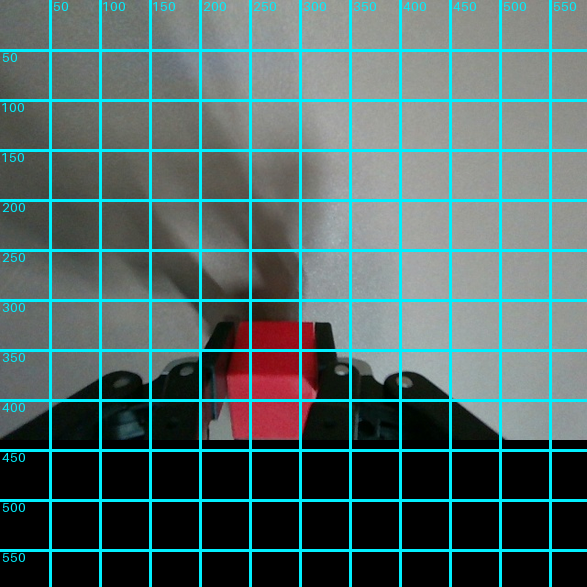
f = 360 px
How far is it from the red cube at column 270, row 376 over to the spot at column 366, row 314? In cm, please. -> Approx. 7.4 centimeters.
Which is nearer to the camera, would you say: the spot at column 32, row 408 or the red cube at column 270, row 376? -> The red cube at column 270, row 376.
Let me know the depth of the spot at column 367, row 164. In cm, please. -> Approx. 15.4 centimeters.
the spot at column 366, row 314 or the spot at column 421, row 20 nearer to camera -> The spot at column 421, row 20.
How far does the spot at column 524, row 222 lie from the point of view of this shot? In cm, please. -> Approx. 18.3 centimeters.
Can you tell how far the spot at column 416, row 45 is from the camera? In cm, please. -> Approx. 13.7 centimeters.
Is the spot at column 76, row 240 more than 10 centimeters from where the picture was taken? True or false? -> True.
